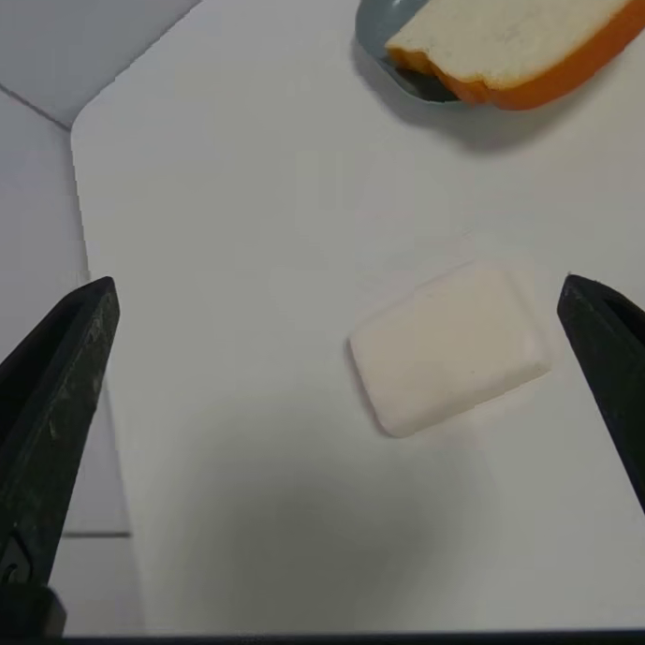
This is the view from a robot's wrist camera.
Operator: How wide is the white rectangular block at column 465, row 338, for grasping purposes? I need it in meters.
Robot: My estimate is 0.084 m.
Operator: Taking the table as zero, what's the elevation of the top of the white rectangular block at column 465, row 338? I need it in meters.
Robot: It reaches 0.027 m.
